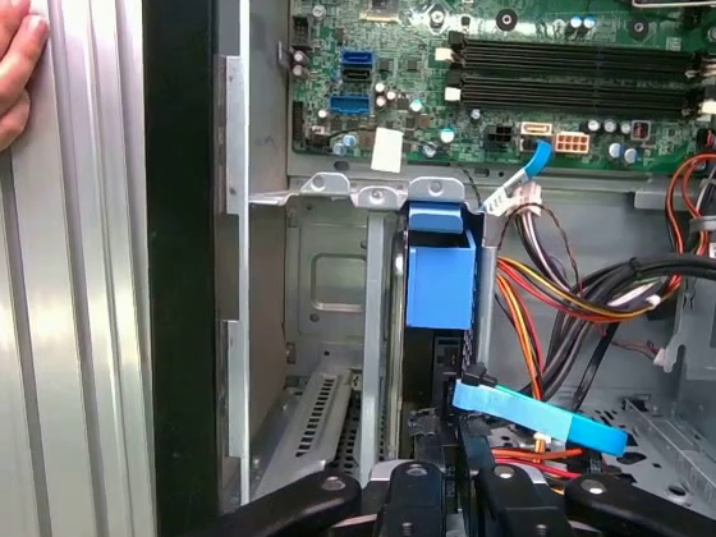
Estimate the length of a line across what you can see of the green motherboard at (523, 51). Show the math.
Real span ≈ 23.0 cm
Opposite edges: (292, 41), (699, 59)
Span in pixels = √((699 - 292)² + (59 - 41)²) = 407 px
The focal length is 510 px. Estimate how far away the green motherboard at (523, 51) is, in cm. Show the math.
Distance = focal length · real span / span in pixels = 510 · 23.0 / 407 = 28.8 cm
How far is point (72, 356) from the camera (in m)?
0.33
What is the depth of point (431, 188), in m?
0.16
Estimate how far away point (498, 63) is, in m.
0.29
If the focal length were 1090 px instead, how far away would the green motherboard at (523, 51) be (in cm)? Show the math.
Distance = focal length · real span / span in pixels = 1090 · 23.0 / 407 = 61.6 cm
